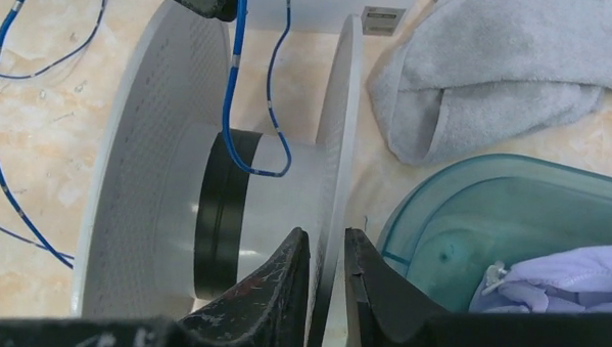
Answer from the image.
Can you tell if the spot at (562, 24) is more than 20 cm away from the camera? Answer: Yes.
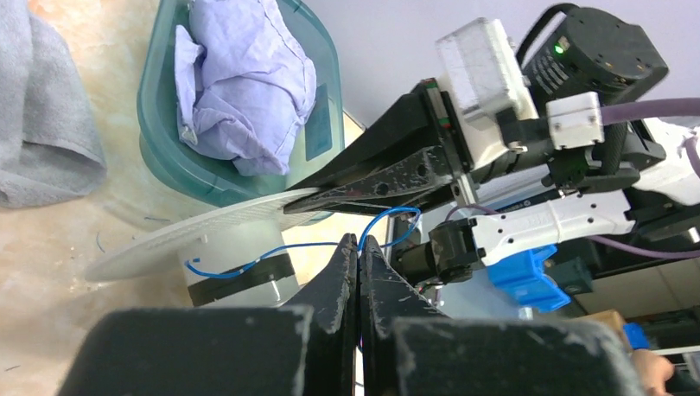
Can you tell if the spot at (313, 96) is more than 30 cm away from the camera? Answer: Yes.
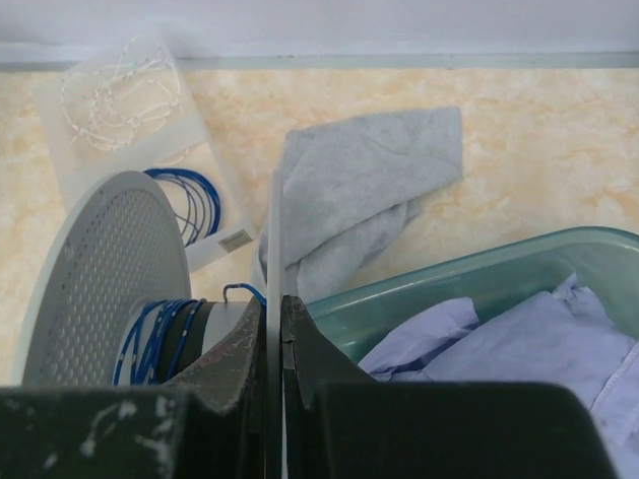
Can you tell if the spot at (255, 390) is more than 3 cm away from the camera? Answer: Yes.
